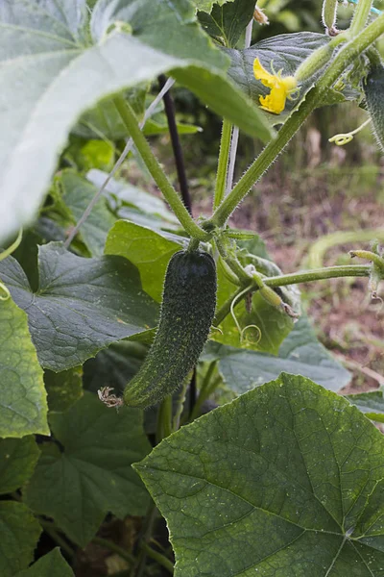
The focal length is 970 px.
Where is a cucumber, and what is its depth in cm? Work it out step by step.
Pixel: (177, 329)
Edges: (148, 406), (205, 254)
Span in pixels = √((205 − 148)² + (406 − 254)²) = 162 px
Actual span ≈ 10.7 cm
Depth = focal length × actual span ÷ span in pixels = 970 × 10.7 ÷ 162 = 64.1 cm
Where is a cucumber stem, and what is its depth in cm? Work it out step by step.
Pixel: (157, 169)
Edges: (115, 96), (198, 238)
Span in pixels = √((198 − 115)² + (238 − 96)²) = 164 px
Actual span ≈ 10.0 cm
Depth = focal length × actual span ÷ span in pixels = 970 × 10.0 ÷ 164 = 59.1 cm
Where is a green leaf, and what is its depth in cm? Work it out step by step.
Pixel: (90, 467)
Edges: (65, 531), (113, 410)
Span in pixels = √((113 − 65)² + (531 − 410)²) = 130 px
Actual span ≈ 11.2 cm
Depth = focal length × actual span ÷ span in pixels = 970 × 11.2 ÷ 130 = 83.6 cm
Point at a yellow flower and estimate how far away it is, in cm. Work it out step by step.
Pixel: (276, 87)
Edges: (257, 58), (283, 109)
Span in pixels = √((283 − 257)² + (109 − 58)²) = 57 px
Actual span ≈ 3.4 cm
Depth = focal length × actual span ÷ span in pixels = 970 × 3.4 ÷ 57 = 57.9 cm
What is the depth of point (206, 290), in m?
0.64
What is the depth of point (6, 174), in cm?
41.5
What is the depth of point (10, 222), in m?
0.40
